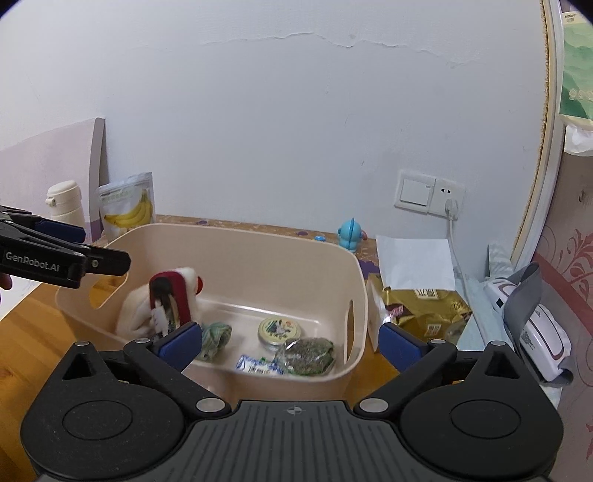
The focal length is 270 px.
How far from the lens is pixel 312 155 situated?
1.922ft

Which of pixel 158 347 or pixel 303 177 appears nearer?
pixel 158 347

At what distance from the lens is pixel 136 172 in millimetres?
652

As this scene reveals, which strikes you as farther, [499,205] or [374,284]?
[499,205]

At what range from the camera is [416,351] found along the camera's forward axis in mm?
97

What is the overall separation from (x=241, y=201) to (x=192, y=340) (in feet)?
1.90

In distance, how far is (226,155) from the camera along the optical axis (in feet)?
2.00

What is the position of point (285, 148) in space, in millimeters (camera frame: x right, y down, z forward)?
(-16, -252, 584)

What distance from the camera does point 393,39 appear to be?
0.42m

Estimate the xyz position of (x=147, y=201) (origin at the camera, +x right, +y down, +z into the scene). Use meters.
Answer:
(-0.300, -0.122, 0.506)

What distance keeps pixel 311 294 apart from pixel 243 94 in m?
0.47

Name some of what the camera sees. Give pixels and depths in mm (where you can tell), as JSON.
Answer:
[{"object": "cream bottle", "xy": [65, 202], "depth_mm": 332}, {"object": "blue figurine", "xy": [350, 234], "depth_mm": 554}, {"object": "round tin", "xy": [280, 329], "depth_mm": 336}, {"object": "gold snack bag", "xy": [426, 308], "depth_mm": 321}, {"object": "blue-white packet", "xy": [259, 365]}, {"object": "banana chip pouch", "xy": [128, 210], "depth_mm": 471}]

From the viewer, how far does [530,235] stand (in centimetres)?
54.3

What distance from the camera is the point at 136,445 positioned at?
0.04m

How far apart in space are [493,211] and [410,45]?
1.492 ft

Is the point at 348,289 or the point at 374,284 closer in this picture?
the point at 348,289

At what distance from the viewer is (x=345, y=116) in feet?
1.75

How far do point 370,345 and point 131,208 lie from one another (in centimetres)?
49.2
